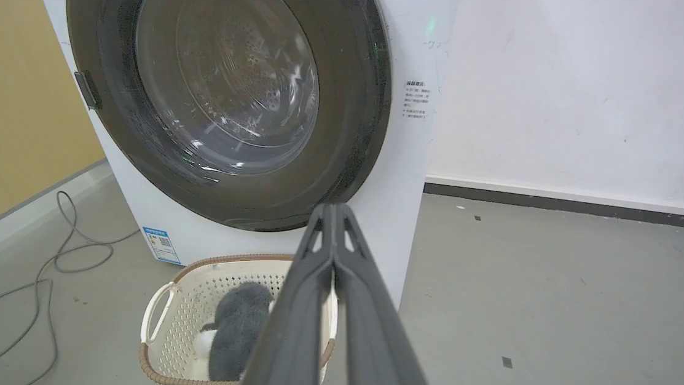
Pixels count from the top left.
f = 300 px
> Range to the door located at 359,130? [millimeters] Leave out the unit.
383
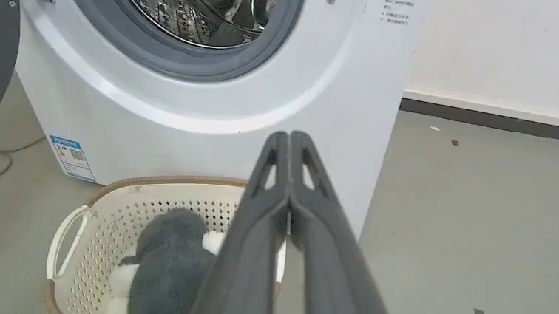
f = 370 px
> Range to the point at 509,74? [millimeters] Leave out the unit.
869
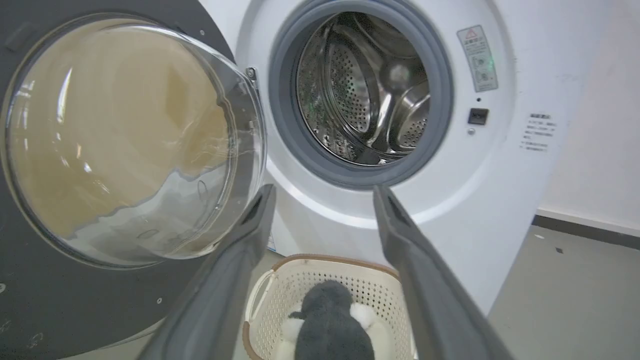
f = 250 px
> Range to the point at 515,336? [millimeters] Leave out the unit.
519
